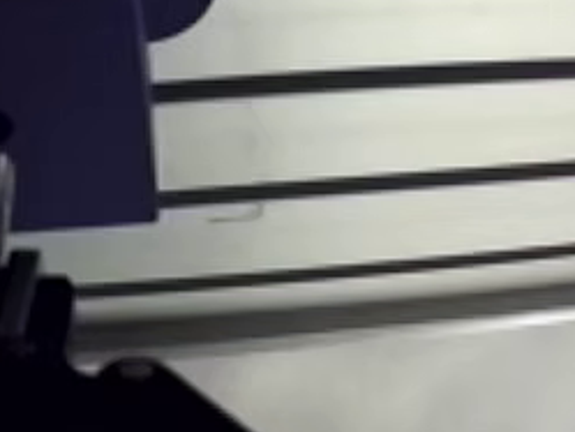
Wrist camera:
> Can you tell how far point (423, 86) is from the camera (centimeters)?
I'd say 30.3 cm.
> distance from camera to point (3, 79) (centimeters)?
It's roughly 19.1 cm from the lens.
> How far back from the lens is point (31, 195) (centimeters)?
Roughly 21.7 cm from the viewpoint.
> Please give distance of point (93, 107) from point (215, 225). In centimeters, please.
Roughly 14.1 cm.
